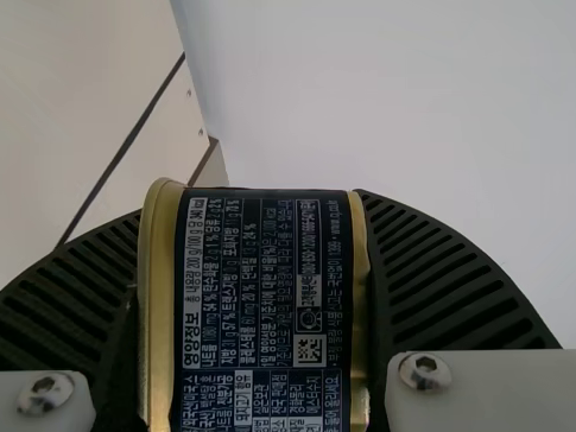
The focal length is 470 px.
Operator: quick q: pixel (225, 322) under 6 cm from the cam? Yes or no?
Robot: no
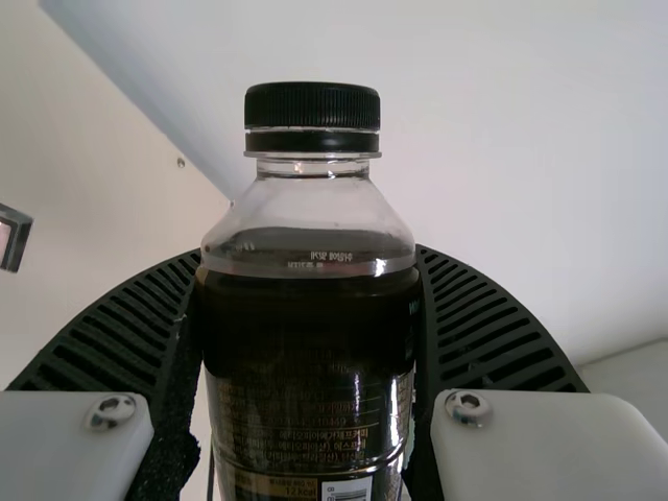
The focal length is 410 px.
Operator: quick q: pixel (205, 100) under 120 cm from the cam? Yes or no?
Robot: yes
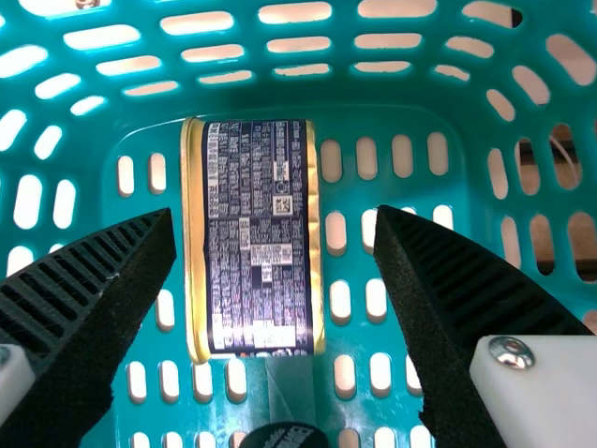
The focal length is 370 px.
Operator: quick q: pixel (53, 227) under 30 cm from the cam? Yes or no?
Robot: yes
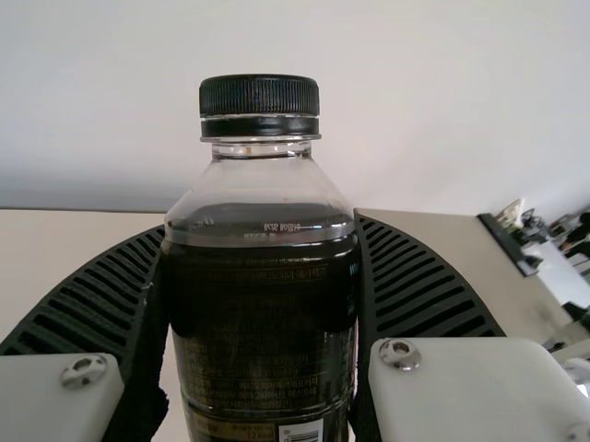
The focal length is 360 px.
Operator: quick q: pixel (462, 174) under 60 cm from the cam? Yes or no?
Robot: no
